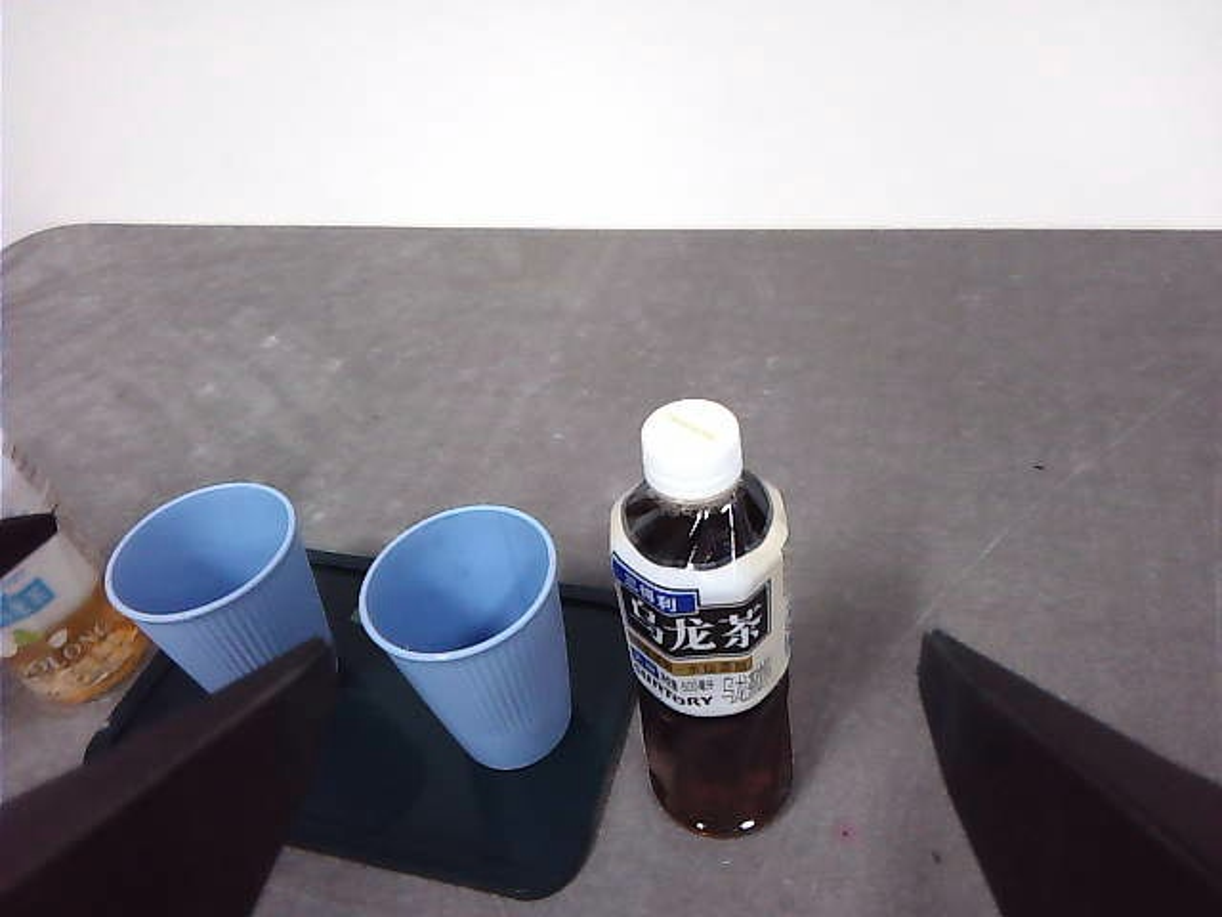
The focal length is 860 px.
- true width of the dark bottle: 5.7 cm
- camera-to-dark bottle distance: 28.1 cm
